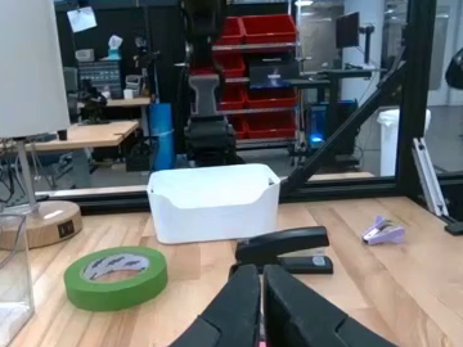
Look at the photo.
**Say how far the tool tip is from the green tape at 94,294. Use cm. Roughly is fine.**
~38 centimetres

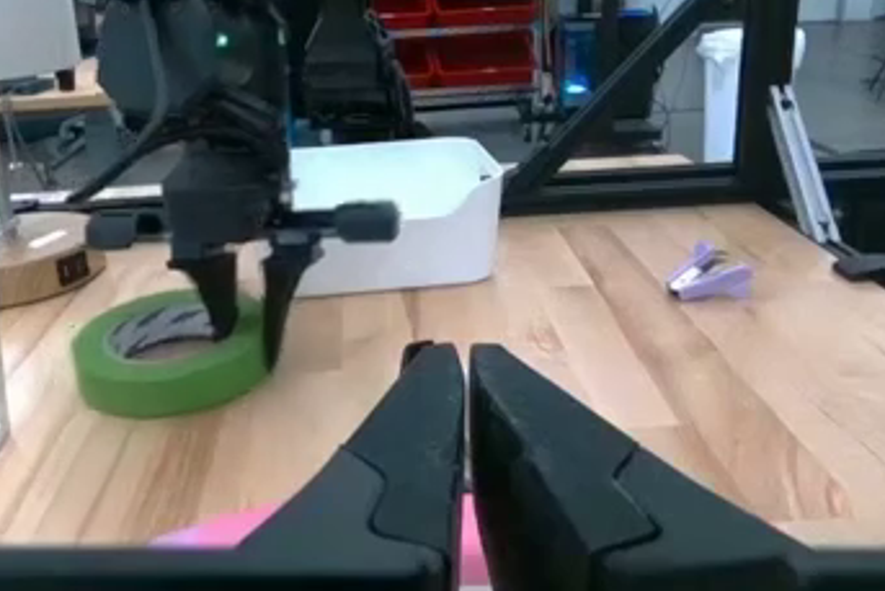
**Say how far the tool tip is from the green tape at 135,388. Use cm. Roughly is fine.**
~39 centimetres

